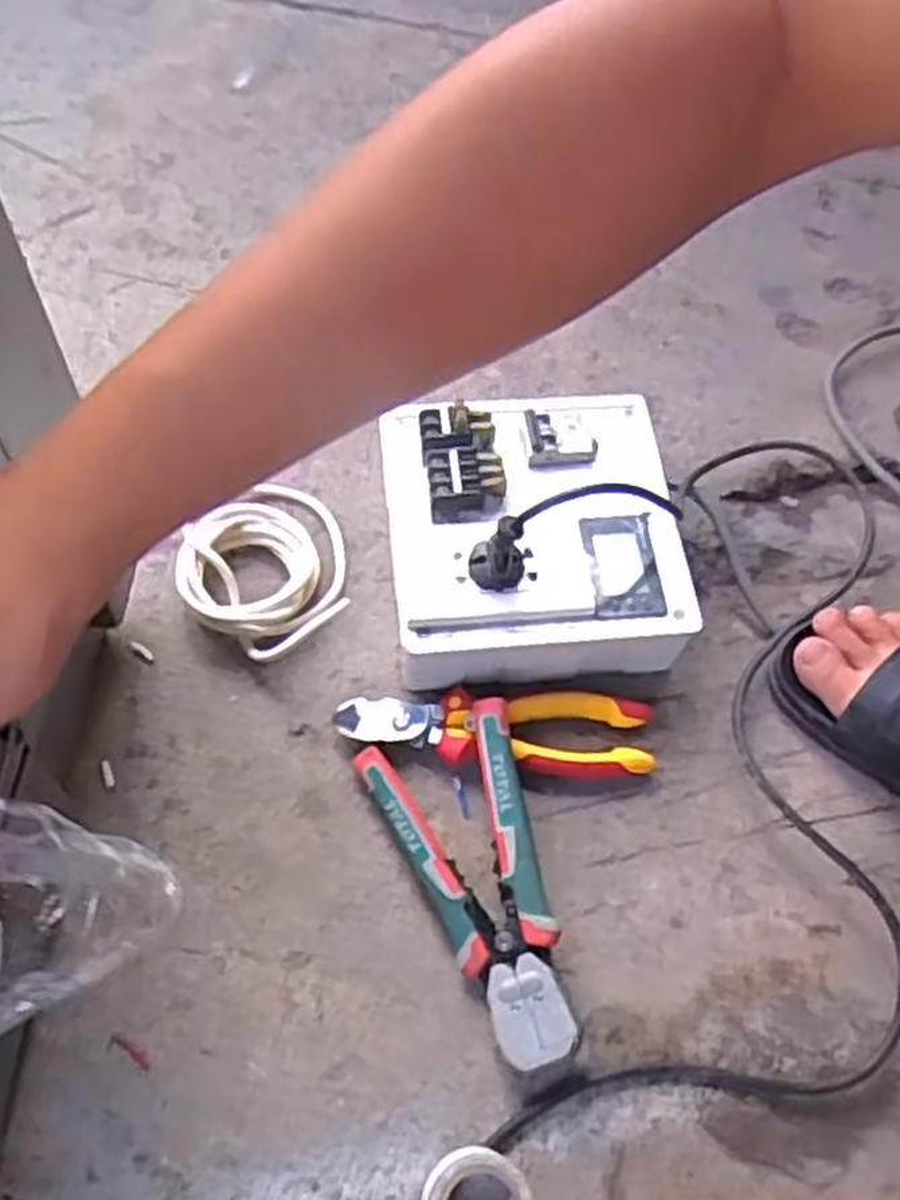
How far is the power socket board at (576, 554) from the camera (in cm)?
63.6
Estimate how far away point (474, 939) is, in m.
0.538
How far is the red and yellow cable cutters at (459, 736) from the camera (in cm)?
60.9
